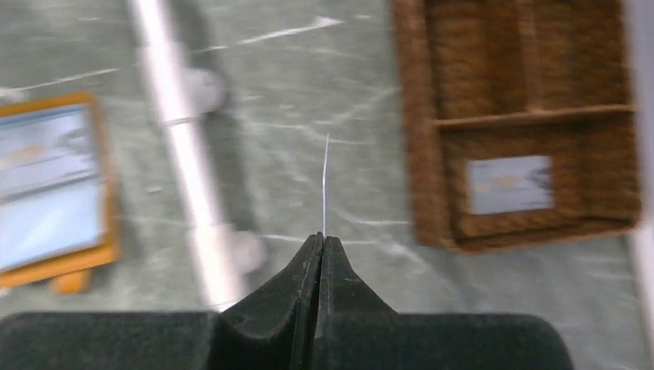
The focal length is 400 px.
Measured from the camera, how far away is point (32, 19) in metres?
0.371

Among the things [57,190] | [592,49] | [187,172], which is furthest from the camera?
[592,49]

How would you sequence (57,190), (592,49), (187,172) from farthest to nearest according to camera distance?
1. (592,49)
2. (57,190)
3. (187,172)

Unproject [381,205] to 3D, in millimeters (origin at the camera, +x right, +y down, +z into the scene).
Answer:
(54, 21, 397)

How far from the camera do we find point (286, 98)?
391 millimetres

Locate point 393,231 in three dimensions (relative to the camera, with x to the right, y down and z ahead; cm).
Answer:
(6.5, 4.6, 39.8)

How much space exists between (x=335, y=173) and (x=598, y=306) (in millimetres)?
316

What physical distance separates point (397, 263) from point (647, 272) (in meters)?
0.268

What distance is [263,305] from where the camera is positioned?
83 mm

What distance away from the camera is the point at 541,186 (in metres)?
0.407

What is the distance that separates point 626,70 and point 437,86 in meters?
0.162

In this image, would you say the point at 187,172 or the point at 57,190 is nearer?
the point at 187,172

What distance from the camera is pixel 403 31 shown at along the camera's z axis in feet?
1.191

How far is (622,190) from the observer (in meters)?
0.361

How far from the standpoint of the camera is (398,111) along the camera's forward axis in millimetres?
401

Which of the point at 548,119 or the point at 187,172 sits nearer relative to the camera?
the point at 187,172

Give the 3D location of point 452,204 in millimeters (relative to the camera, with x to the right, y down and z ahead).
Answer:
(125, 19, 399)

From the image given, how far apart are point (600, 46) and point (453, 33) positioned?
0.447ft

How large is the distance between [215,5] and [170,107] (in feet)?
0.424

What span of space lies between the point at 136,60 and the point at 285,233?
0.212 m

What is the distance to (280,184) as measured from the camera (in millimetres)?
389

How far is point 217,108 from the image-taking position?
385 millimetres

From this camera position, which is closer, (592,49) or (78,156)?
(78,156)
